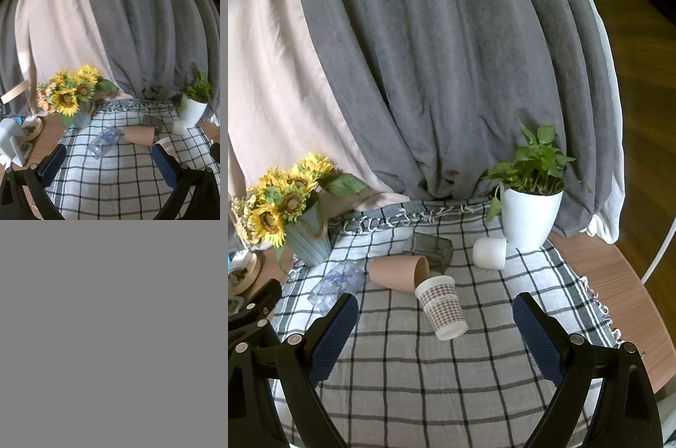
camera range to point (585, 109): 32.6cm
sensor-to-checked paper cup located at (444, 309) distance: 30.5cm
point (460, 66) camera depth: 34.3cm
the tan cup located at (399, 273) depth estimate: 36.7cm
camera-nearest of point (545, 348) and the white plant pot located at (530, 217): point (545, 348)
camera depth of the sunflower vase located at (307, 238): 42.2cm
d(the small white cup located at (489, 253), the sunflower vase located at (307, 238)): 41.6cm
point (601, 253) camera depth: 44.3cm
